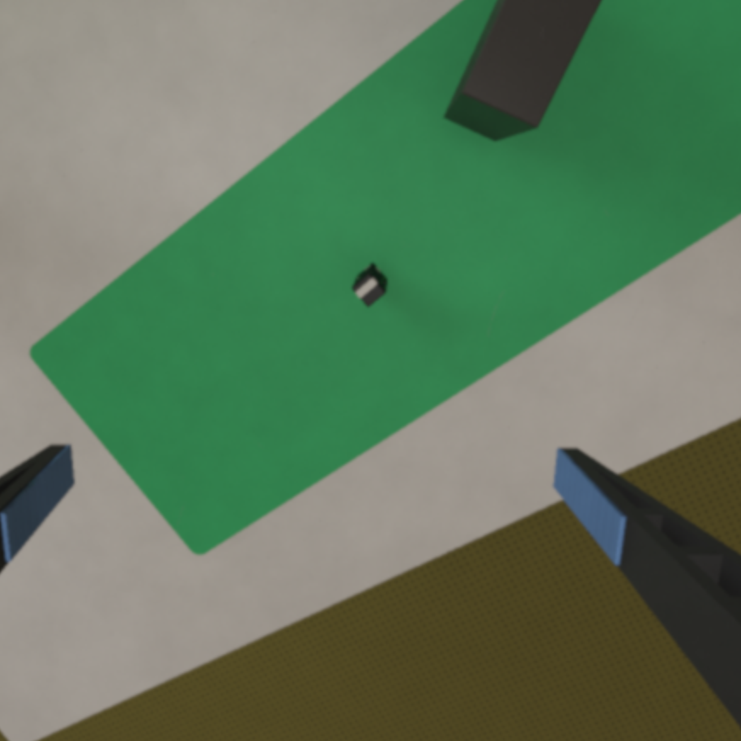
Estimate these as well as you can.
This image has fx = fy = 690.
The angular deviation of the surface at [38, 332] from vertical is 87°.
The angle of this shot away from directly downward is 16°.
